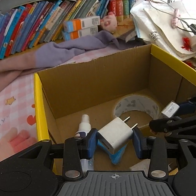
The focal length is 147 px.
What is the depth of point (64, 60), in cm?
47.4
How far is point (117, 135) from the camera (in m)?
0.132
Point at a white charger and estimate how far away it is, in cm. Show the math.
Position in the image: (115, 136)
Opposite edges: (109, 122), (126, 144)
Apparent size = √((126 - 109)² + (144 - 122)²) = 28 px
Actual size ≈ 2.6 cm
Distance from the camera = focal length · actual size / apparent size = 147 · 2.6 / 28 = 13.7 cm
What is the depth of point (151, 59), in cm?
30.0
